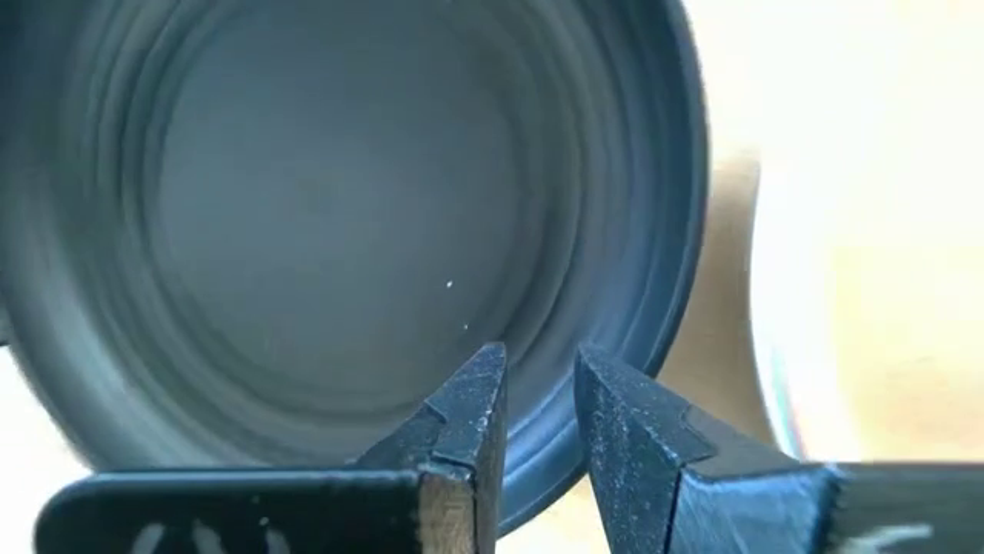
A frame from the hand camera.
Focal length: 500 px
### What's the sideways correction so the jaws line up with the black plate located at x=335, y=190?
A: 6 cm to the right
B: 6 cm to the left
B

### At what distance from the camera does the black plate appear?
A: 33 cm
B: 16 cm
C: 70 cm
B

